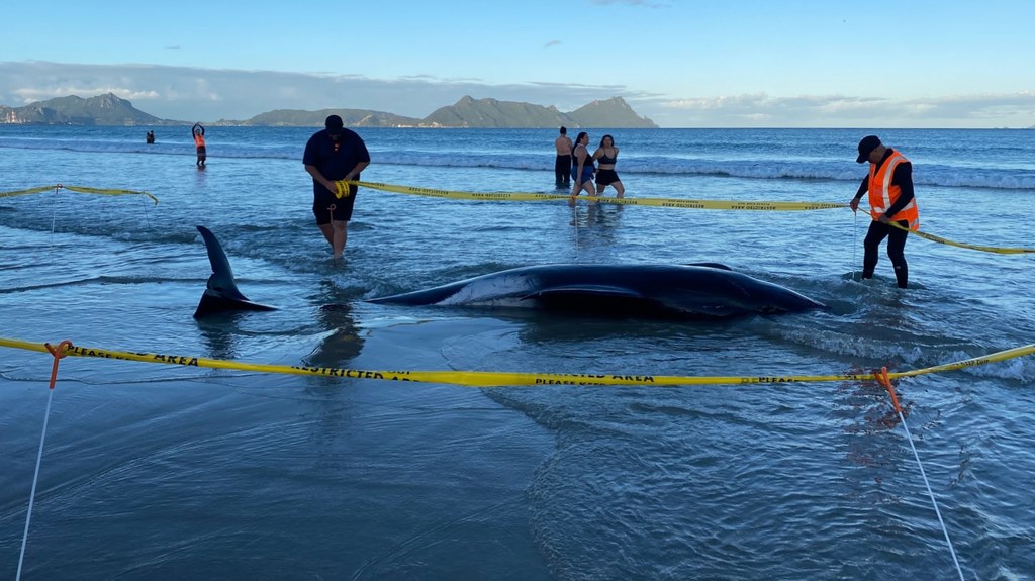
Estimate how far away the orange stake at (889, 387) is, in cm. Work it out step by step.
Endpoints: (881, 367), (899, 413)
True size ≈ 22.8 cm
Size in pixels = √((899 − 881)² + (413 − 367)²) = 49 px
Focal length ≈ 800 px
Depth = focal length × true size ÷ size in pixels = 800 × 22.8 ÷ 49 = 372.2 cm
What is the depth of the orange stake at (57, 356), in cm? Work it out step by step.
Endpoints: (48, 343), (51, 390)
True size ≈ 21.9 cm
Size in pixels = √((51 − 48)² + (390 − 343)²) = 47 px
Depth = focal length × true size ÷ size in pixels = 800 × 21.9 ÷ 47 = 372.8 cm
